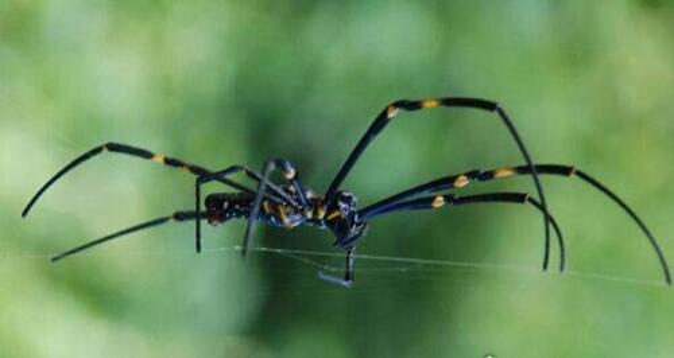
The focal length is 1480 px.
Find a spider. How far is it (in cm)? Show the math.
Pixel: (345, 205)
Edge pixels: (27, 205), (615, 194)
Size in the image = sqrt((615 - 27)^2 + (205 - 194)^2) = 588 px
Physical size ≈ 10.8 cm
Depth = focal length * physical size / size in the image = 1480 * 10.8 / 588 = 27.2 cm
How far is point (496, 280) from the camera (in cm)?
36.0
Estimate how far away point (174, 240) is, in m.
0.358
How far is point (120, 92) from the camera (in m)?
0.362
